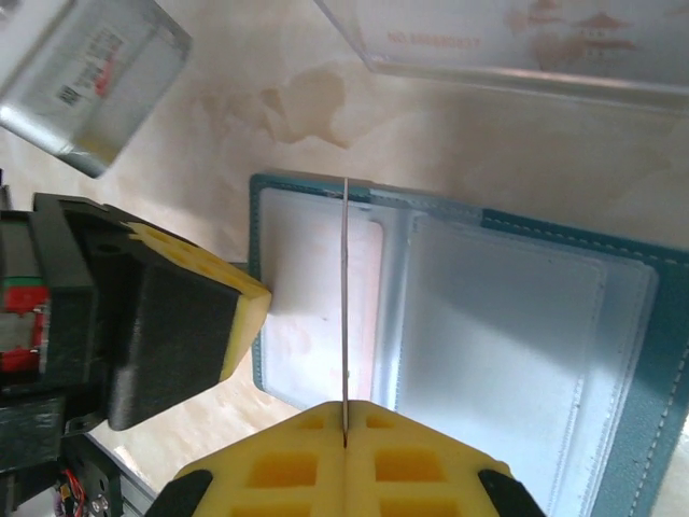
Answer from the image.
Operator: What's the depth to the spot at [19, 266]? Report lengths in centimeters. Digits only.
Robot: 9.0
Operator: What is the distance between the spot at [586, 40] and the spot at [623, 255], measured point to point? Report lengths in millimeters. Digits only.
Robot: 57
